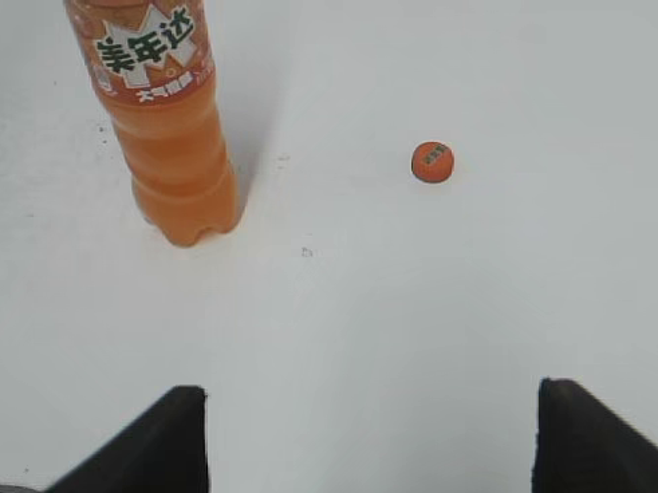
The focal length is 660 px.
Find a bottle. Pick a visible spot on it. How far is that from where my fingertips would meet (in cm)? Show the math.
Where the fingertips would meet: pixel (376, 435), depth ~ 12.1 cm
Bottle: pixel (145, 47), depth ~ 29.7 cm
Ahead = object depth - fingertip depth = 29.7 - 12.1 = 17.6 cm
Right of the fingertips ~ -10.5 cm
Down from the fingertips ~ -13.7 cm
Total distance = sqrt(ahead**2 + right**2 + down**2) = sqrt(17.6**2 + (-10.5)**2 + (-13.7)**2) = 24.7 cm
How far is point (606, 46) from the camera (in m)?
0.562
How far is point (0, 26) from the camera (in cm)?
52.1
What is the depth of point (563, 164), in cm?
48.3
